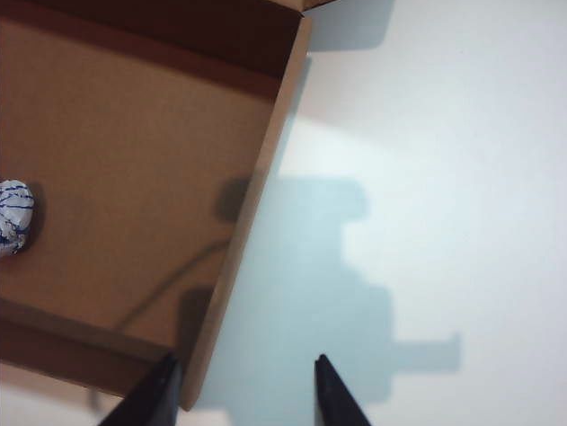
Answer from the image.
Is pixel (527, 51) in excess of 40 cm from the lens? no
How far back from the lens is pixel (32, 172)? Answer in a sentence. The depth is 23.3 cm.
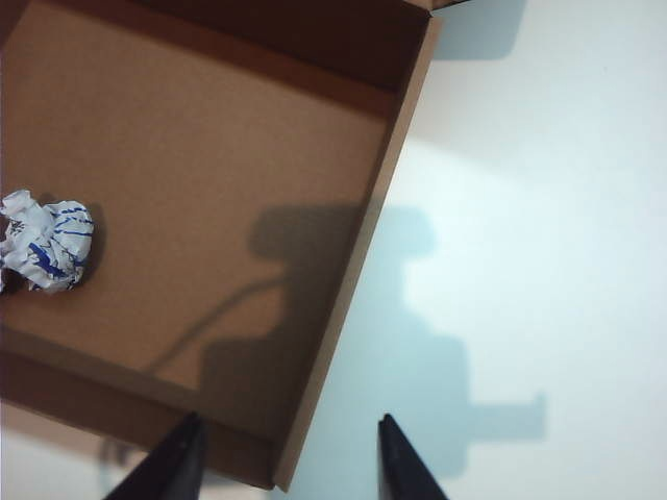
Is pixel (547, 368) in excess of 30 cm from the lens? no
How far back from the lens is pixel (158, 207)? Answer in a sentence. The depth is 22.6 cm.
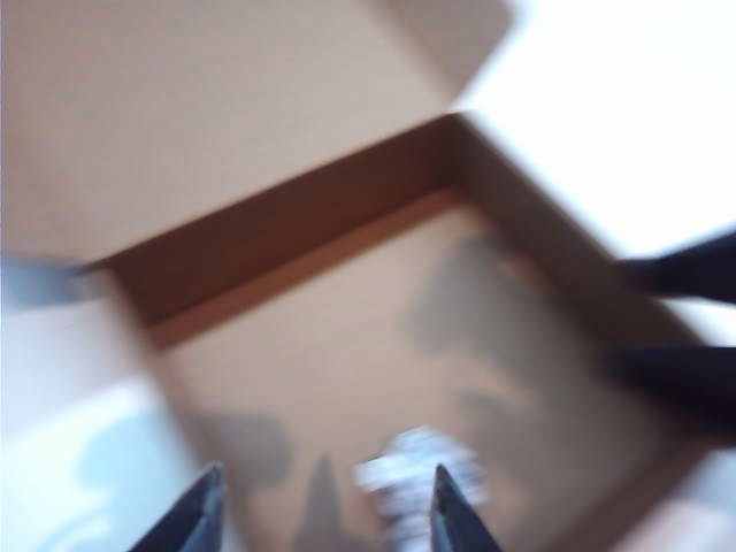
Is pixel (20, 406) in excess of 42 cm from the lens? no
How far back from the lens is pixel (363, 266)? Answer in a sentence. The depth is 28.8 cm.
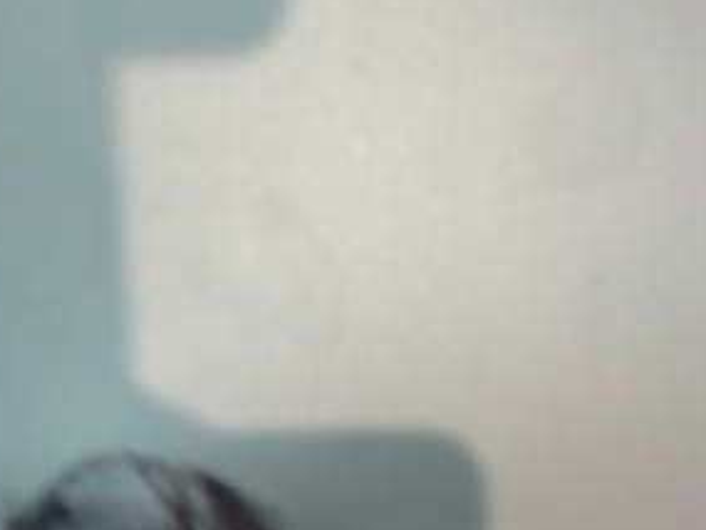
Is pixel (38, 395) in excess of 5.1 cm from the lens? yes
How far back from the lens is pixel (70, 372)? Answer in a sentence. The depth is 11.9 cm.
